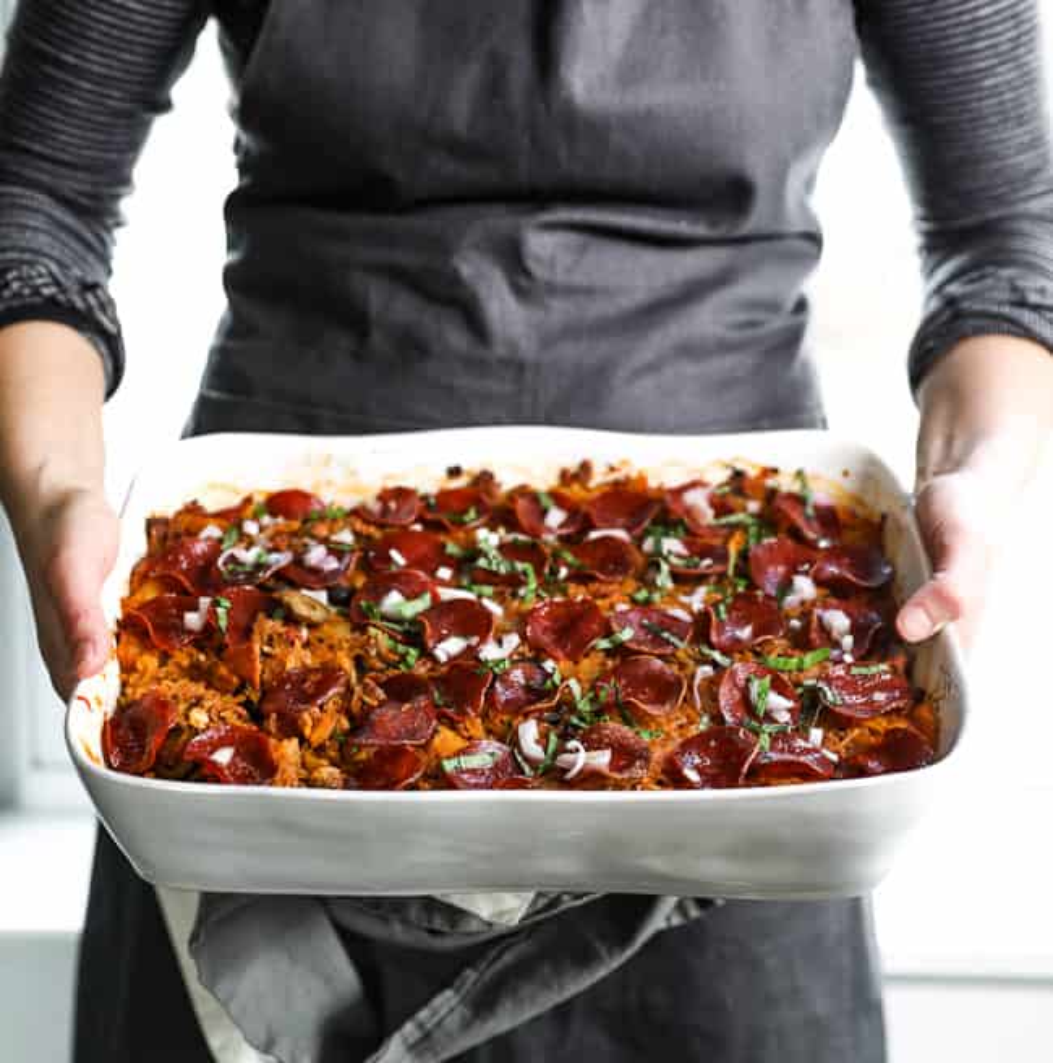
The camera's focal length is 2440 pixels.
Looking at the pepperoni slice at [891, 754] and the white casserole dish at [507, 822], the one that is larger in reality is the white casserole dish.
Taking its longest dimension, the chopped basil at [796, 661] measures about 2.7 centimetres.
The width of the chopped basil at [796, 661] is 0.6 centimetres.
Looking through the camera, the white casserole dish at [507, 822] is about 87.1 centimetres away.
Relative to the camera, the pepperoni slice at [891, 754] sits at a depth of 95.6 centimetres.
